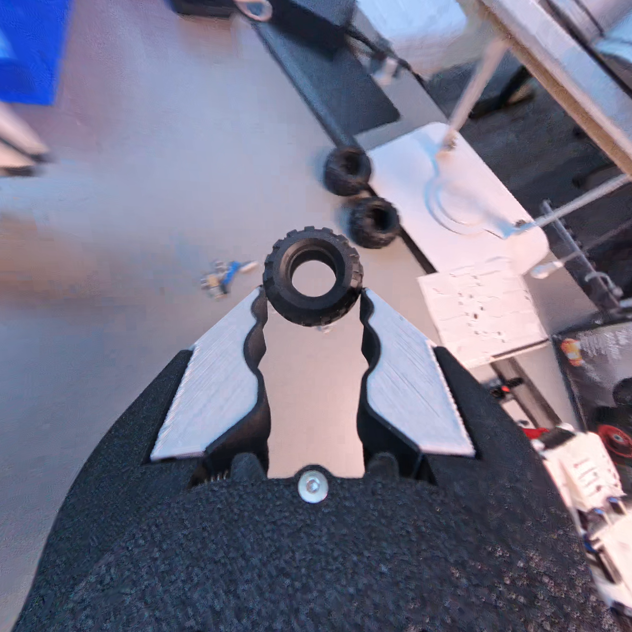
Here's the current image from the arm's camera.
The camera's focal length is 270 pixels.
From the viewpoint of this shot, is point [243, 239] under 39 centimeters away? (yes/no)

yes

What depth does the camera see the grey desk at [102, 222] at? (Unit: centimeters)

24.3 centimeters

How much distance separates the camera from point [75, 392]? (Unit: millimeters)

205 millimeters

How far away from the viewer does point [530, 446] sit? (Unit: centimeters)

6.3 centimeters

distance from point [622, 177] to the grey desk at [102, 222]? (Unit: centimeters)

42.4 centimeters

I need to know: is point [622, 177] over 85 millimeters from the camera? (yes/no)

yes

